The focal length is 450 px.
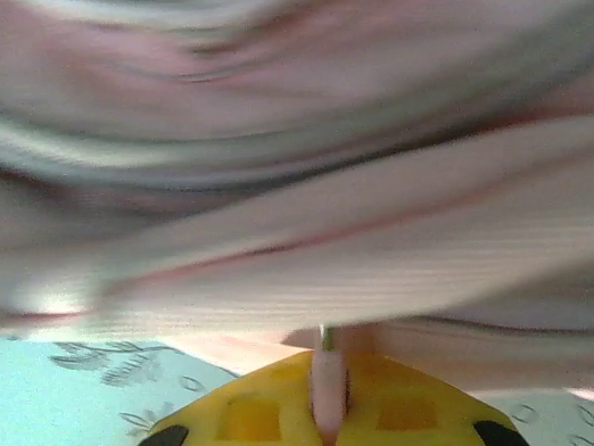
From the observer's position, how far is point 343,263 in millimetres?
82

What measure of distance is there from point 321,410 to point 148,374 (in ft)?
0.277

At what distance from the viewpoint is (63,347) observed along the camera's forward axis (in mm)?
141

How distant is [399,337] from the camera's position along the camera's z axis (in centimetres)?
9.7

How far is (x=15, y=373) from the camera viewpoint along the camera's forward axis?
14.0cm

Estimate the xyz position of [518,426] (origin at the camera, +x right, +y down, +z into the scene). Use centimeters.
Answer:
(6.1, 5.6, 12.0)

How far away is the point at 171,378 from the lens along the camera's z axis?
135 mm

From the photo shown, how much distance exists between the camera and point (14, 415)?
5.34 inches

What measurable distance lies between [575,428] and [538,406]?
0.035 ft

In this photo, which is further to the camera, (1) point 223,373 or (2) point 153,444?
(1) point 223,373

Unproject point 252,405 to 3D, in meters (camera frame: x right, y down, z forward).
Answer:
(-0.007, 0.029, 0.073)

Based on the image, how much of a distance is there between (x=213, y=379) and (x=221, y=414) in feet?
0.224

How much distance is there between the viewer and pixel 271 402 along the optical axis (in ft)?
0.239

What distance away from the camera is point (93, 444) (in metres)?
0.131

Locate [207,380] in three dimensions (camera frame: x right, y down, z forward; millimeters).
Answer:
(-26, 46, 134)

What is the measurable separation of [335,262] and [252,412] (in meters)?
0.029

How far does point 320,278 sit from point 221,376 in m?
0.067

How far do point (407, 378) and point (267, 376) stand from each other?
2.5cm

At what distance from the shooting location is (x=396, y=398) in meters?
0.072
